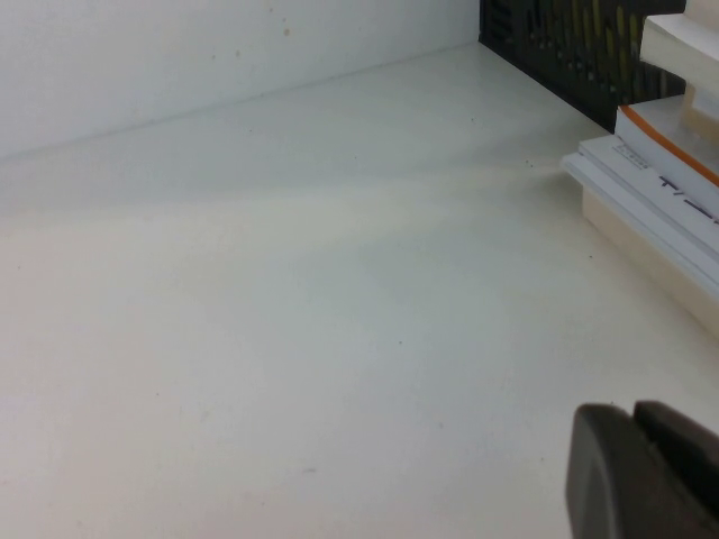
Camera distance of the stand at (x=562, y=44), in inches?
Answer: 20.3in
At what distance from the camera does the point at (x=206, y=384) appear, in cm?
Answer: 32.6cm
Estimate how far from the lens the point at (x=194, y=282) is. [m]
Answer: 0.385m
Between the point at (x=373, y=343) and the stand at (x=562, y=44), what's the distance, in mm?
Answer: 309mm
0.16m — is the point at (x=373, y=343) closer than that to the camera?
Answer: nope
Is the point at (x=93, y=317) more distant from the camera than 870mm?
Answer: nope
